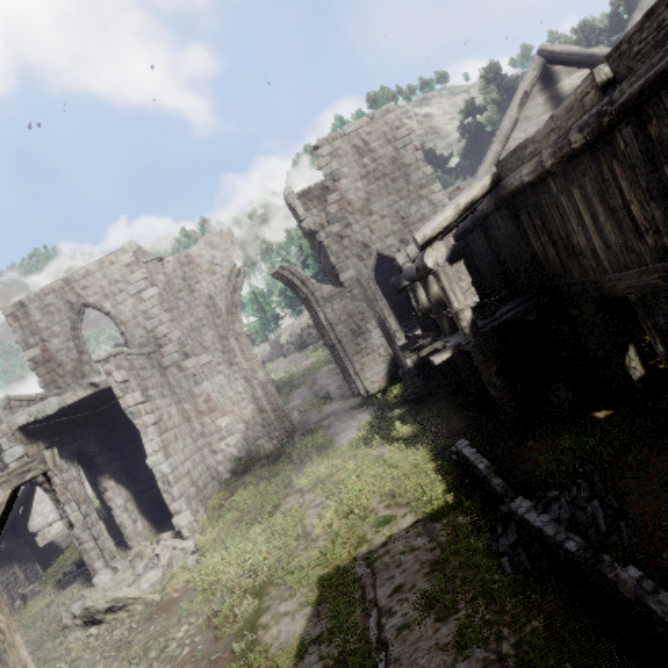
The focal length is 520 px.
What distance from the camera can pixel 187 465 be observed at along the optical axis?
1930 centimetres

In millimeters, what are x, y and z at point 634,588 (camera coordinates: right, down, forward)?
(2888, 2429, 4921)

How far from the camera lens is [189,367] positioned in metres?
22.4

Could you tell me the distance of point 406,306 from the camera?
1132 inches

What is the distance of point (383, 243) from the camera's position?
76.3 ft

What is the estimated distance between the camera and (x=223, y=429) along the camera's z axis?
73.4 ft

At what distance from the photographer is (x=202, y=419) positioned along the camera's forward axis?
2240 centimetres

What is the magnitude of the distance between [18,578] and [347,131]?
26.2m

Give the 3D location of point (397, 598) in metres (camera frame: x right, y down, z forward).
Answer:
(1.01, 4.10, 8.22)

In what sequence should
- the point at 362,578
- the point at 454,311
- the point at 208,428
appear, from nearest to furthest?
1. the point at 362,578
2. the point at 454,311
3. the point at 208,428

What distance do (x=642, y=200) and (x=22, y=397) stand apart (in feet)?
61.1

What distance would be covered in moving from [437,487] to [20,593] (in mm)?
22851

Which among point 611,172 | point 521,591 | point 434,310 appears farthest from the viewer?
point 434,310

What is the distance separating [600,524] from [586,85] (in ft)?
20.5

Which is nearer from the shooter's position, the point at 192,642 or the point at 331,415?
the point at 192,642

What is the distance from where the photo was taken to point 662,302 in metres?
7.82

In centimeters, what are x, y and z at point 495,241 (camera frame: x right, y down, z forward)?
(429, -247, 1354)

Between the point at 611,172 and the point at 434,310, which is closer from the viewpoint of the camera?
the point at 611,172

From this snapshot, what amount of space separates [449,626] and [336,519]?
559 centimetres

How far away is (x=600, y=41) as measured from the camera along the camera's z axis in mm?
63872

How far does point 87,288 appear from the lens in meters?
22.6

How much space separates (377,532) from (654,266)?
7055mm

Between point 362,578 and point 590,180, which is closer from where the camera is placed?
point 590,180
